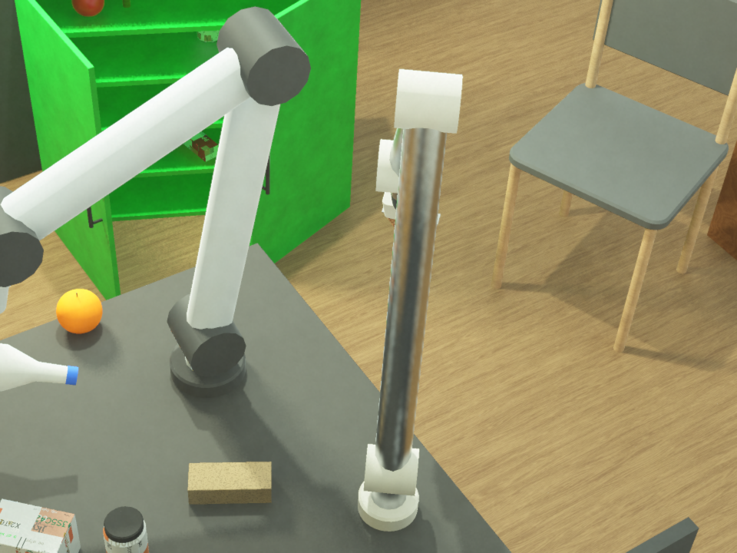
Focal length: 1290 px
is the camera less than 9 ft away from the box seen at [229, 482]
Yes.

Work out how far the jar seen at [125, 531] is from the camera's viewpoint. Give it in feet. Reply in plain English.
Maybe 6.4 ft.

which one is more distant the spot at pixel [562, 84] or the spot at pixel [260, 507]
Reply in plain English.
The spot at pixel [562, 84], it's more distant.

